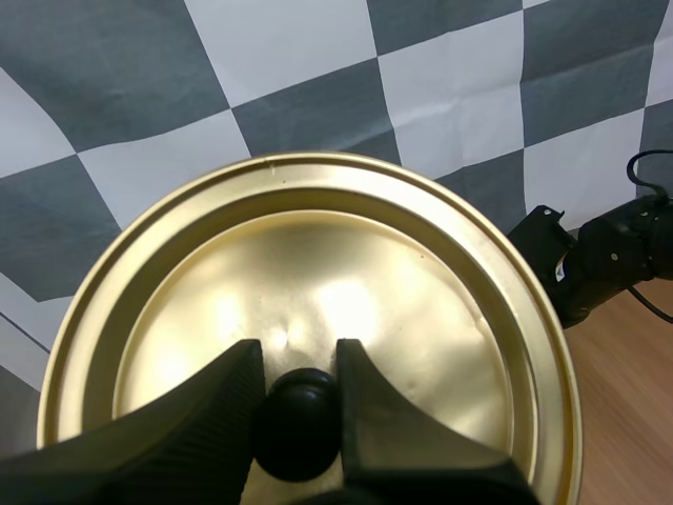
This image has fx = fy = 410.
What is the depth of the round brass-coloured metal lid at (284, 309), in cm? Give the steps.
Real size ≈ 16.9 cm
Edges: (81, 286), (564, 342)
Size in pixels = sqrt((564 - 81)^2 + (342 - 286)^2) = 486 px
Depth = focal length * real size / size in pixels = 410 * 16.9 / 486 = 14.3 cm
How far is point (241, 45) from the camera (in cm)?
39.5
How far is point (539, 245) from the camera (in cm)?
42.8
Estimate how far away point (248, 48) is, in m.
0.398
